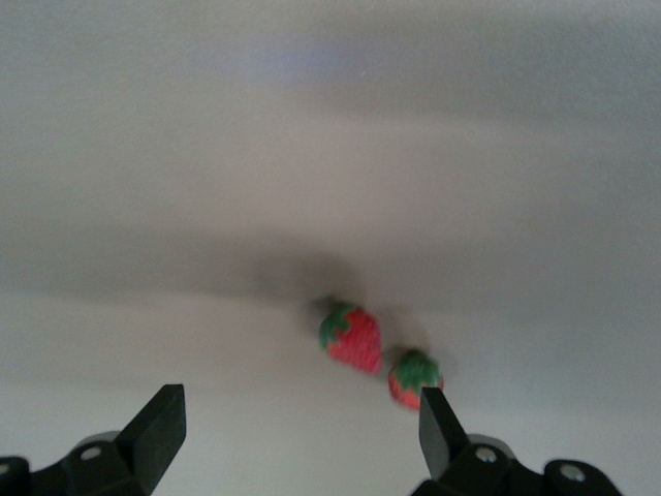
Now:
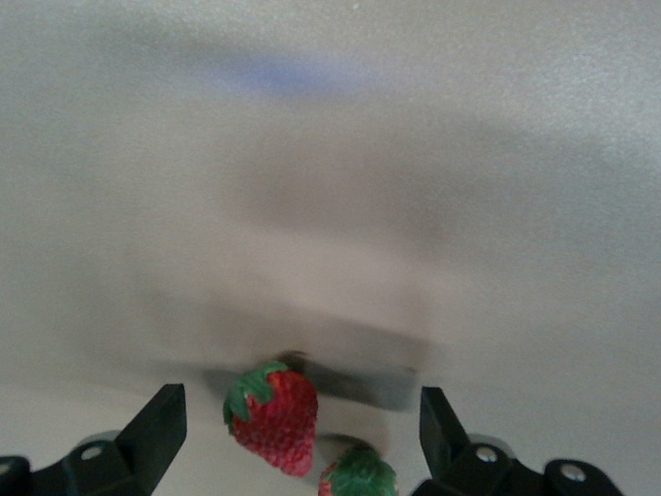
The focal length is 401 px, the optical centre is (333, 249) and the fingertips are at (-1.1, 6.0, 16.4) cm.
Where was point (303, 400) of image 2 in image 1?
[372, 327]
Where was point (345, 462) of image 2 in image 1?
[403, 361]
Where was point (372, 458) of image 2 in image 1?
[421, 356]
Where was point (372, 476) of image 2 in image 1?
[423, 368]
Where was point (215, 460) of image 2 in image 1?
[316, 374]
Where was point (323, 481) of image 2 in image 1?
[391, 375]
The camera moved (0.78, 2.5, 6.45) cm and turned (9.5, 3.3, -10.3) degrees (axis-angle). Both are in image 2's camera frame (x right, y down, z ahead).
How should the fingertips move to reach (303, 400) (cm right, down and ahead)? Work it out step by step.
Same point in image 1: (372, 327)
Lens distortion: small
Without the rotation = (372, 327) rotated by (-9.5, -3.3, 10.3) degrees = (329, 402)
Disparity in x = 329 - 303 = 26 px
Pixels from centre = 329 - 333 = -4 px
Depth = (focal length * move right - pixels from centre * move ahead) / disparity = (401 * 0.78 - (-4) * 6.45) / 26 = (312.78 - (-25.8)) / 26 = 338.58 / 26 = 13.0 cm
Right of the camera = (x - centre x) * depth / focal length = (303 - 333) * 13.0 / 401 = -1.0 cm
Down from the camera = (y - centre y) * depth / focal length = (400 - 249) * 13.0 / 401 = 4.9 cm
From the fingertips = (right, down, depth) - fingertips = (-1.0, 4.9, 13.0) - (-1.1, 6.0, 16.4) = (0.1, -1.1, -3.4) cm
Between the fingers? maybe
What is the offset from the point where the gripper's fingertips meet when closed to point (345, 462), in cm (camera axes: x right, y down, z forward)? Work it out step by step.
Same point in image 1: (403, 361)
Lens distortion: small, but the point shifts too little to triangulate reliably
Depth by eye ~ 15.5 cm
Right of the camera = (x - centre x) * depth / focal length = (345 - 333) * 15.5 / 401 = 0.5 cm
Down from the camera = (y - centre y) * depth / focal length = (462 - 249) * 15.5 / 401 = 8.2 cm
From the fingertips = (right, down, depth) - fingertips = (0.5, 8.2, 15.5) - (-1.1, 6.0, 16.4) = (1.6, 2.2, -0.9) cm
Between the fingers? no
